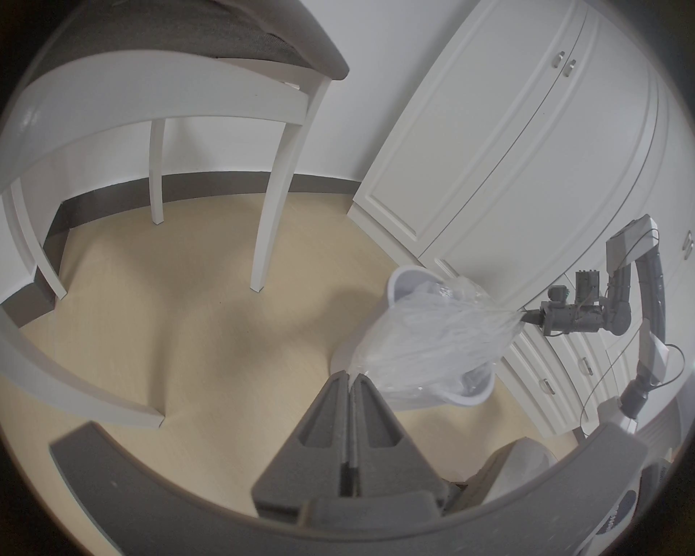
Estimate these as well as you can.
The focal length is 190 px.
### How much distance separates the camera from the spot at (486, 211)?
20 in

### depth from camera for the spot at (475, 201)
20 in

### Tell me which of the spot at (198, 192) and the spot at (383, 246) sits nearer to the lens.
The spot at (198, 192)

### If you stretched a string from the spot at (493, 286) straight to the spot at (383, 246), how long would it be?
19 in

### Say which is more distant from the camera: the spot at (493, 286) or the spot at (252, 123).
The spot at (493, 286)

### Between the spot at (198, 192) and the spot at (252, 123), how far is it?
11 in

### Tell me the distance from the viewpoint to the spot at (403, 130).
23 in

